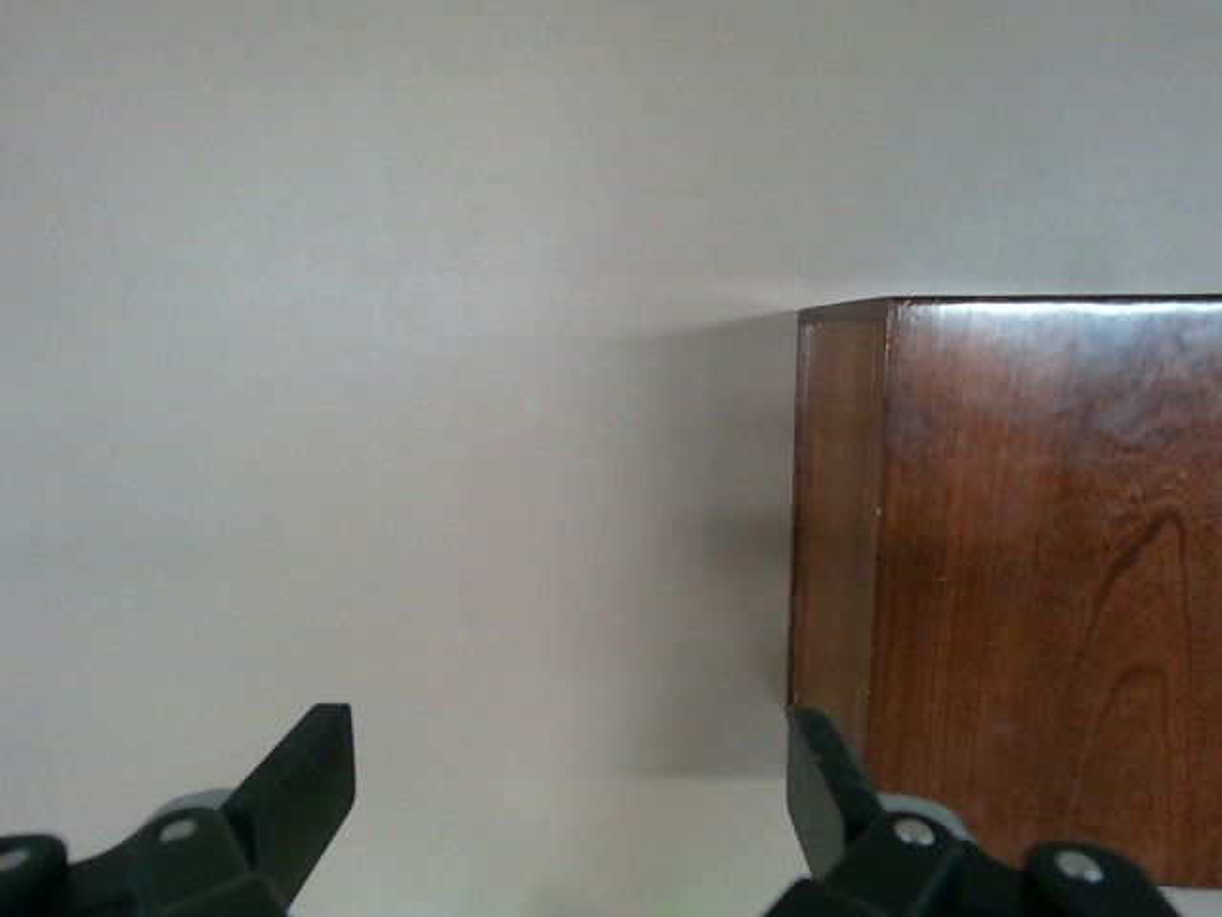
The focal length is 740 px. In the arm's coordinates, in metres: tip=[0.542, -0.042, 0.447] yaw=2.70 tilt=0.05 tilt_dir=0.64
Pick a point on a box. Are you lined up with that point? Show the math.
Box: pixel (1032, 575)
Spot straight below the gripper: (618, 467)
Offset right in the picture ≈ 0.231 m
Offset up in the picture ≈ -0.036 m
Picture right, in the arm's axes = (cos(yaw), sin(yaw)) = (cos(2.70), sin(2.70)) = (-0.904, 0.427)
Picture up, in the arm's axes = (-sin(yaw), cos(yaw)) = (-0.427, -0.904)
Move = offset right × picture right + offset up × picture up = 0.231 × (-0.904, 0.427) + (-0.036) × (-0.427, -0.904) = (-0.193, 0.131) m
New position = tip + move = (0.542, -0.042) + (-0.193, 0.131) = (0.349, 0.089) m
Distance to move = √((-0.193)² + 0.131²) = 0.233 m
Lined up (within 0.02 m)? 0.233 ≥ 0.02, so no
